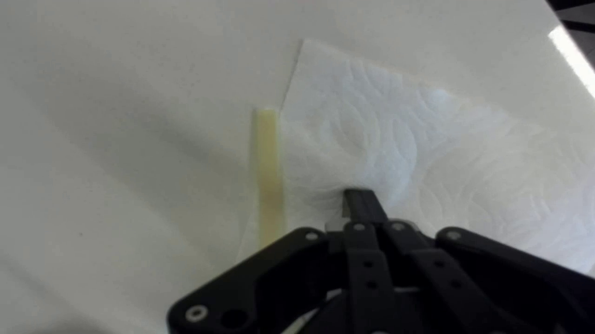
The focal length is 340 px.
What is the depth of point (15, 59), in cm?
15.6
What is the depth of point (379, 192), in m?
0.167
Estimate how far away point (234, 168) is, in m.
0.167
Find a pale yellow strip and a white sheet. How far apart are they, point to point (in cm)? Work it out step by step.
Pale yellow strip: at (269, 179), depth: about 16.7 cm
White sheet: at (466, 167), depth: about 16.3 cm
Gap across the image: about 9.4 cm
Depth gap = 16.7 - 16.3 = 0.4 cm
Total distance = sqrt(gap across the image^2 + depth gap^2) = sqrt(9.4^2 + 0.4^2) = 9.4 cm
